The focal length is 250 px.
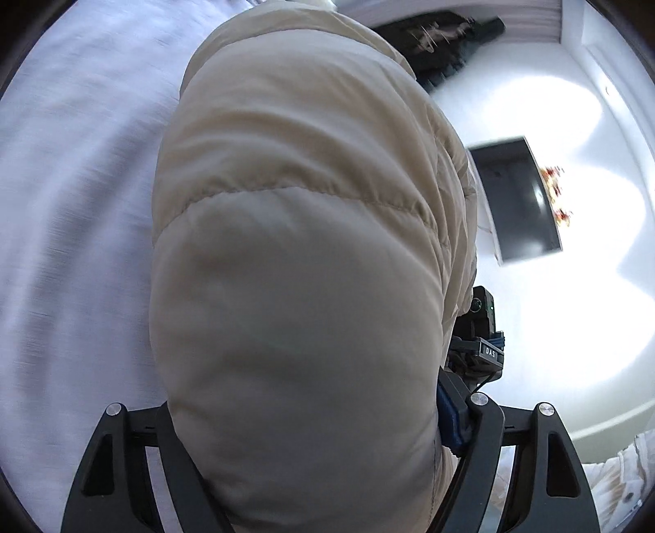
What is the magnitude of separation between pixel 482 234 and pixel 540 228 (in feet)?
1.308

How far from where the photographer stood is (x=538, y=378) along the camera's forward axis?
1.168 metres

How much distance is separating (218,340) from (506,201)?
5.301 feet

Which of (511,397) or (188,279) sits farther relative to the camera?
(511,397)

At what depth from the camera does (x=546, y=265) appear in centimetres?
111.3

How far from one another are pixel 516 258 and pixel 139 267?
1625 millimetres

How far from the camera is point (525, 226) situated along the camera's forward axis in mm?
1141

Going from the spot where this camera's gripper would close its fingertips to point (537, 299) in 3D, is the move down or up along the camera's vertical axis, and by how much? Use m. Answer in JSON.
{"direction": "down", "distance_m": 0.088}

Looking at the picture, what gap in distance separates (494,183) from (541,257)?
52.9cm

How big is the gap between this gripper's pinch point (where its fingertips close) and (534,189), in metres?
1.636

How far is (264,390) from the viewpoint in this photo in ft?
0.170

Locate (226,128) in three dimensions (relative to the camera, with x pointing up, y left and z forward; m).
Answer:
(0.042, 0.029, 0.058)

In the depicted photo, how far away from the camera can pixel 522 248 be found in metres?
1.171

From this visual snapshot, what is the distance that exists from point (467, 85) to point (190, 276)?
203.6 centimetres

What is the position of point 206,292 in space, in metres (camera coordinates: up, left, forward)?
(-0.003, 0.029, 0.054)

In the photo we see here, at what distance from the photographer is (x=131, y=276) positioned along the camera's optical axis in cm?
13.4

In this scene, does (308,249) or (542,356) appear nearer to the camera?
(308,249)

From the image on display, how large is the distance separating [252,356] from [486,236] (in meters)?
1.576

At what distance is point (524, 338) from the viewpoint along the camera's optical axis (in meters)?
1.218

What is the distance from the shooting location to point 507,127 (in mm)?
1109

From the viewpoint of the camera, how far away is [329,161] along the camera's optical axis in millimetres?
61

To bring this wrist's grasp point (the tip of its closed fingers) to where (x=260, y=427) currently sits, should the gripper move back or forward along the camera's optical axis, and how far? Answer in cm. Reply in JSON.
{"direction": "back", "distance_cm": 8.1}

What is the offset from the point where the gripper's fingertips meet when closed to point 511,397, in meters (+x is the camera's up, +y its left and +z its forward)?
(-0.766, -1.228, 1.127)

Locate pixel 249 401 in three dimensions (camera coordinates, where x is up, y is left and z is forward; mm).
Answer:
(-28, 19, 51)

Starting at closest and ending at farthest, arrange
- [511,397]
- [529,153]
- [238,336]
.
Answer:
[238,336], [529,153], [511,397]

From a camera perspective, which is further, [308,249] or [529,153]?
[529,153]

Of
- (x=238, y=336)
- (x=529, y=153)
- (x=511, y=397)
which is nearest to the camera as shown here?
(x=238, y=336)
